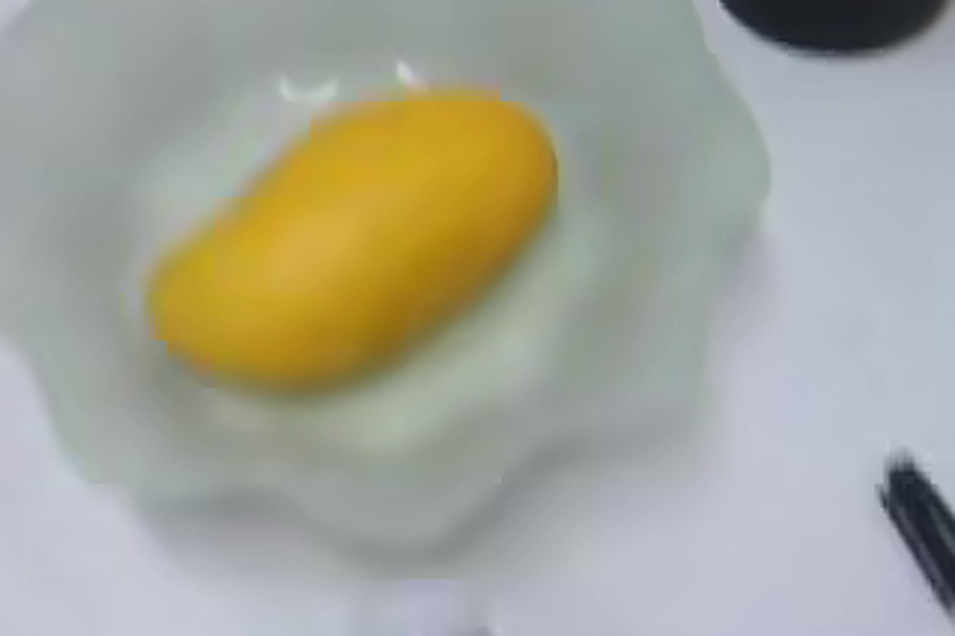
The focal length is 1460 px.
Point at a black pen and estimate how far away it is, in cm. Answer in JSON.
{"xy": [932, 532], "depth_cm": 38.0}
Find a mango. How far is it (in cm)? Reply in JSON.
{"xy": [389, 219], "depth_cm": 37.5}
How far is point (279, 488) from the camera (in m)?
0.350
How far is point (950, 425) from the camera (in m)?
0.401
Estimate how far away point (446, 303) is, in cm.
39.1
